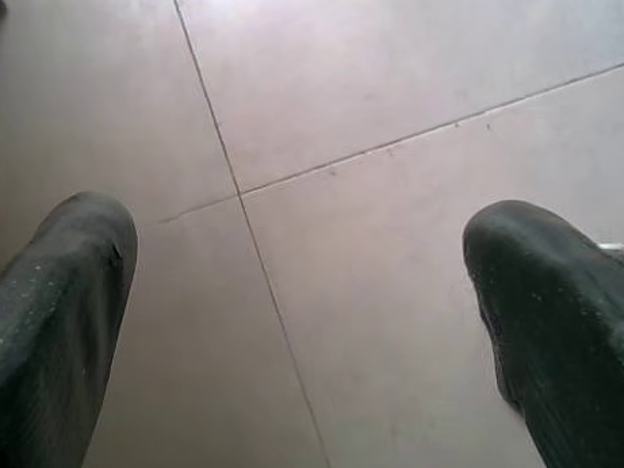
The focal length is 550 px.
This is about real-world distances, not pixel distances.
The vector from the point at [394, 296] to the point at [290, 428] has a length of eight inches.
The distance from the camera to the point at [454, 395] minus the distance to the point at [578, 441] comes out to twenty-two inches.
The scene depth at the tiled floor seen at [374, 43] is twenty-four inches.
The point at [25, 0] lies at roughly twenty-six inches from the camera.
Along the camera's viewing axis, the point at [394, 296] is twenty-five inches out.
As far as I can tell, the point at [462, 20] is twenty-three inches from the camera.
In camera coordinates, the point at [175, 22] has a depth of twenty-five inches.
